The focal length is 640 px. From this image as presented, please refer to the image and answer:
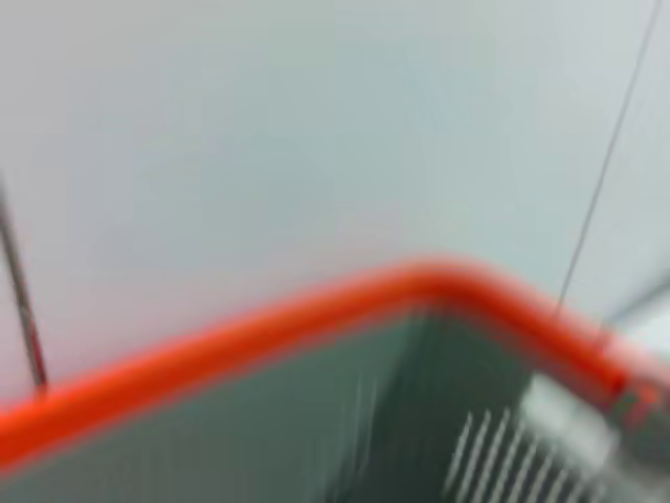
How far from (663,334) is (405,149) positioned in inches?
18.63

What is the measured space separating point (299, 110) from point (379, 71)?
43 mm

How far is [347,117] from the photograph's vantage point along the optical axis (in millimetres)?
287

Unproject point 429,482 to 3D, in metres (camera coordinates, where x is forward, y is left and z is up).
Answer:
(0.411, -0.065, -0.145)

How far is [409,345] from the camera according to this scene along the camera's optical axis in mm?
369

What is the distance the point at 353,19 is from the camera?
26.1 cm

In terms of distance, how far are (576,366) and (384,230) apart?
4.65 inches

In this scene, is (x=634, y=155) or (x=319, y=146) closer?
(x=319, y=146)

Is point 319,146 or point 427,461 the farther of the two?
point 427,461

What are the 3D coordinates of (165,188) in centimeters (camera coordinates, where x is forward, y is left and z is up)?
(25.0, 6.3, 2.7)

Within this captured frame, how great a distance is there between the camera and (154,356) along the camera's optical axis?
0.928 feet

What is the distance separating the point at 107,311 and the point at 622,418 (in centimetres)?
24.1

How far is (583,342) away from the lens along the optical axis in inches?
12.69

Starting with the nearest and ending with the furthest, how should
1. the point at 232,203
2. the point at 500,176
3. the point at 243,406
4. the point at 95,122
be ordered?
the point at 95,122
the point at 232,203
the point at 243,406
the point at 500,176

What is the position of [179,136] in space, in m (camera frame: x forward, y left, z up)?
(0.242, 0.056, 0.045)

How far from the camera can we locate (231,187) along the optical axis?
0.879 ft

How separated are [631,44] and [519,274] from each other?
0.543 feet

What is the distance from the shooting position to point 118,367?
0.896ft

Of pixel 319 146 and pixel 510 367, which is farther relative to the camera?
pixel 510 367

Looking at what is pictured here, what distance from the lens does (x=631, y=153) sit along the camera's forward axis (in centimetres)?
48.3

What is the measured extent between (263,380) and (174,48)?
16.7 centimetres

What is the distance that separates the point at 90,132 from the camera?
0.222 meters

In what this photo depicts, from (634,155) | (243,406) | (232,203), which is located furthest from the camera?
(634,155)
